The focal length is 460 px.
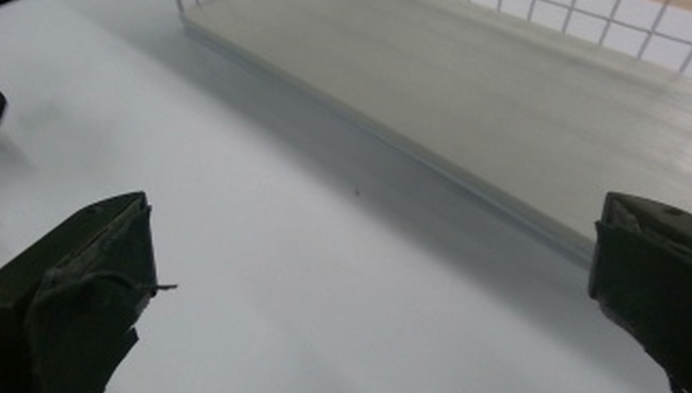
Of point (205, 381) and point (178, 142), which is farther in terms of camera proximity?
point (178, 142)

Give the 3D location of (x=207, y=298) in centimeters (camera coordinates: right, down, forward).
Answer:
(-6.8, 5.0, 22.5)

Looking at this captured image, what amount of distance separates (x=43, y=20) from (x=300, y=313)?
0.391 metres

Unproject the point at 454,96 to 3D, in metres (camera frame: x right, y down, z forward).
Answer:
(0.067, -0.062, 0.285)

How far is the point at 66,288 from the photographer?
0.063m

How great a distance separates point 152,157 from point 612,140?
27.2 centimetres

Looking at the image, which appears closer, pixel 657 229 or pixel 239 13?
pixel 657 229

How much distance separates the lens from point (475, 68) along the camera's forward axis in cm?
30.2

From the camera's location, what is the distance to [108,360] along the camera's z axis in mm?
74

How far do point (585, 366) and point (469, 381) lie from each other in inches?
1.94

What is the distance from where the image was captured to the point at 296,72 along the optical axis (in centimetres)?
31.0

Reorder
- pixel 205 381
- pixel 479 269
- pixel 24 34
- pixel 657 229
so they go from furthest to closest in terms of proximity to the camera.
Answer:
pixel 24 34, pixel 479 269, pixel 205 381, pixel 657 229

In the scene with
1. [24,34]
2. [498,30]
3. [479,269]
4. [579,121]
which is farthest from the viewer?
[24,34]

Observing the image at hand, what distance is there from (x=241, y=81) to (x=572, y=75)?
22.5cm

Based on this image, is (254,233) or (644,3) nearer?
(254,233)

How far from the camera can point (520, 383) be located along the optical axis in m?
0.195

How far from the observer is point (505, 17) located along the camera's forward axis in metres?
0.338

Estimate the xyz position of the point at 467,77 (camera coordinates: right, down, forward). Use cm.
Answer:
(7.8, -7.7, 29.7)

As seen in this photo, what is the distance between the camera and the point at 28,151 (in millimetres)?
296

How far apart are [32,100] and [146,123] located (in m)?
0.102

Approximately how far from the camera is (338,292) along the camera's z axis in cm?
22.4

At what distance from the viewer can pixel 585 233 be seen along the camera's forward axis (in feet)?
0.718

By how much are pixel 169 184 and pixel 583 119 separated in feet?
0.807
